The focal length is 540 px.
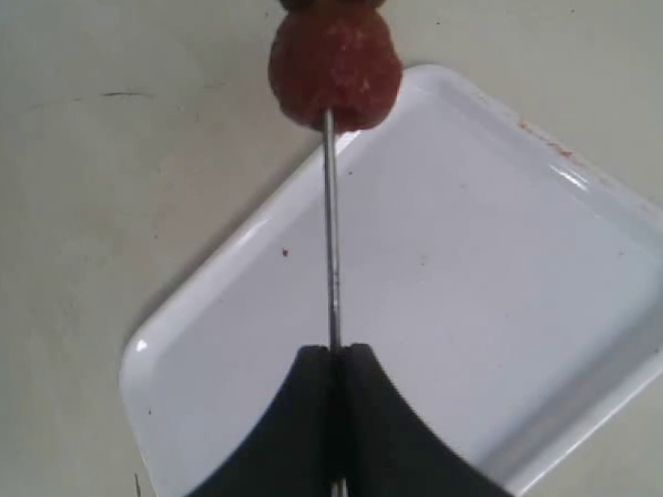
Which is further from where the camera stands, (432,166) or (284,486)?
(432,166)

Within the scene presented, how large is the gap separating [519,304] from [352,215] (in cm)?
10.1

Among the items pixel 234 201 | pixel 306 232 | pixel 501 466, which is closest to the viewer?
pixel 501 466

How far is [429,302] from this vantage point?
261 mm

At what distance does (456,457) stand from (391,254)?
206 millimetres

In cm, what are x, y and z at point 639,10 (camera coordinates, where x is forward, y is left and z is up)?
(26.6, -14.9, 11.6)

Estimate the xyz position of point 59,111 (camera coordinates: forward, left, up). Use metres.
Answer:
(0.490, 0.245, 0.123)

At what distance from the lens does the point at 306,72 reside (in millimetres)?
103

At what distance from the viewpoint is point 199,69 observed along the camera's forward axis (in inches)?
16.38

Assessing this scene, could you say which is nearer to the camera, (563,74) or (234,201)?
(563,74)

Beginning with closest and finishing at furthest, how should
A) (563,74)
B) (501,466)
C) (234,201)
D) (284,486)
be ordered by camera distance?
1. (284,486)
2. (501,466)
3. (563,74)
4. (234,201)

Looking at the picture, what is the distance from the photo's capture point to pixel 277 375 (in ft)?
0.94

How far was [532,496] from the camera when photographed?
217 mm

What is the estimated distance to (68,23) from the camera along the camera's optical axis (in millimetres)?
541

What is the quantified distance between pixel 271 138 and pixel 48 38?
0.35 m

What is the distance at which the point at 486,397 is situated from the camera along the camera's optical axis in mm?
235

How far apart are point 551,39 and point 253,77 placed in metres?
0.20

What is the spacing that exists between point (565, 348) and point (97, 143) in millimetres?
381

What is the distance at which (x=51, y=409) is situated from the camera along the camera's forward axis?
0.36 metres

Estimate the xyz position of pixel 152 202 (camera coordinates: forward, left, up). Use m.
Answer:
(0.386, 0.127, 0.033)

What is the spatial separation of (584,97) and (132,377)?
0.29 metres

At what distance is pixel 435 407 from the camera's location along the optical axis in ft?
0.80

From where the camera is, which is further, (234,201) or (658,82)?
(234,201)
